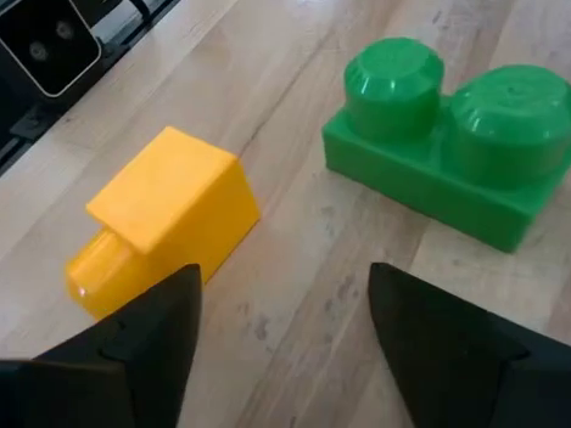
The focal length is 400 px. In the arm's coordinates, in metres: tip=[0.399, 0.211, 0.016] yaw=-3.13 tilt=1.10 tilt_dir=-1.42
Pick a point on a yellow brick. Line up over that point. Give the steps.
Yellow brick: pixel (174, 208)
Going straight down, the gripper lands at: (290, 295)
Error right in the picture ≈ -0.025 m
Error up in the picture ≈ 0.012 m
Picture right, in the arm's axes = (cos(yaw), sin(yaw)) = (cos(-3.13), sin(-3.13)) = (-1.000, -0.012)
Picture up, in the arm's axes = (-sin(yaw), cos(yaw)) = (0.012, -1.000)
Move = error right × picture right + error up × picture up = -0.025 × (-1.000, -0.012) + 0.012 × (0.012, -1.000) = (0.025, -0.012) m
New position = tip + move = (0.399, 0.211) + (0.025, -0.012) = (0.424, 0.199) m
Length of the move = √(0.025² + (-0.012)²) = 0.028 m
Lined up before the move (within 0.02 m)? 0.028 ≥ 0.02, so no
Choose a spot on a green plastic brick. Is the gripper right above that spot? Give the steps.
Green plastic brick: pixel (469, 153)
Going straight down, the gripper lands at: (290, 295)
Error right in the picture ≈ 0.050 m
Error up in the picture ≈ 0.016 m
Picture right, in the arm's axes = (cos(yaw), sin(yaw)) = (cos(-3.13), sin(-3.13)) = (-1.000, -0.012)
Picture up, in the arm's axes = (-sin(yaw), cos(yaw)) = (0.012, -1.000)
Move = error right × picture right + error up × picture up = 0.050 × (-1.000, -0.012) + 0.016 × (0.012, -1.000) = (-0.050, -0.017) m
New position = tip + move = (0.399, 0.211) + (-0.050, -0.017) = (0.349, 0.194) m
Length of the move = √((-0.050)² + (-0.017)²) = 0.053 m
Lined up (within 0.02 m)? 0.053 ≥ 0.02, so no
